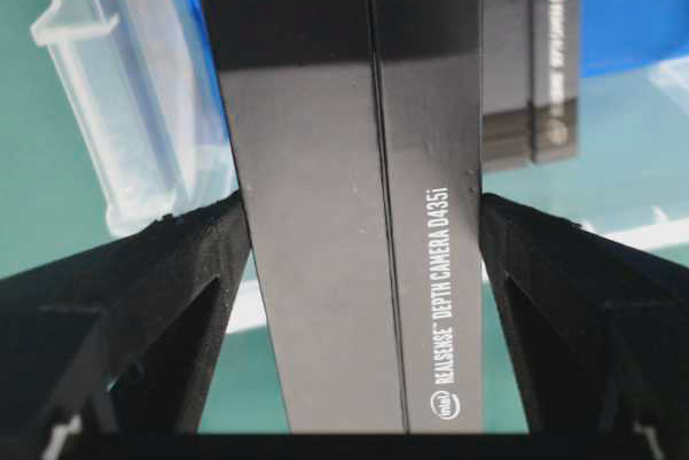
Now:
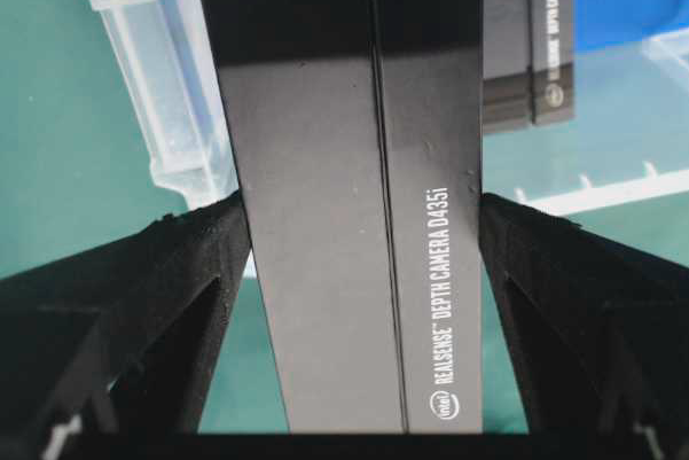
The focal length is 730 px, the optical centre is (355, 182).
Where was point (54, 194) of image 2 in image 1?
[19, 223]
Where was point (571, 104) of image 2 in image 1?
[575, 142]
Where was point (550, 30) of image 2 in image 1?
[554, 63]
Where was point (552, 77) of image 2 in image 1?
[554, 113]
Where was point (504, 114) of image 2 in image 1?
[502, 152]
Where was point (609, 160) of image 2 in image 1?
[616, 204]
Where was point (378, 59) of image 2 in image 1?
moved
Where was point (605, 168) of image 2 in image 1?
[612, 213]
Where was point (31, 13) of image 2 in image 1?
out of view
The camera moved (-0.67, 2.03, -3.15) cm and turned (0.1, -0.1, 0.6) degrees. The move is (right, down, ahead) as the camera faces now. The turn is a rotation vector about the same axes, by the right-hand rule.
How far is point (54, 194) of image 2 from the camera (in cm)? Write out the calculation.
Same point in image 1: (19, 223)
Lens distortion: small
With the camera's turn undone = (19, 223) rotated by (-0.1, 0.1, -0.6) degrees = (21, 228)
Disparity in y = 228 - 194 = 34 px
Pixels from centre = 228 - 182 = 46 px
Depth = (focal length * move down - pixels from centre * move ahead) / disparity = (730 * 2.03 - 46 * (-3.15)) / 34 = (1481.9 - (-144.9)) / 34 = 1626.8 / 34 = 47.8 cm
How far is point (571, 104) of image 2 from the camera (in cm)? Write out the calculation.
Same point in image 1: (575, 142)
Lens distortion: small
With the camera's turn undone = (575, 142) rotated by (-0.1, 0.1, -0.6) degrees = (576, 141)
Disparity in y = 141 - 104 = 37 px
Pixels from centre = 141 - 182 = -41 px
Depth = (focal length * move down - pixels from centre * move ahead) / disparity = (730 * 2.03 - (-41) * (-3.15)) / 37 = (1481.9 - 129.15) / 37 = 1352.75 / 37 = 36.6 cm
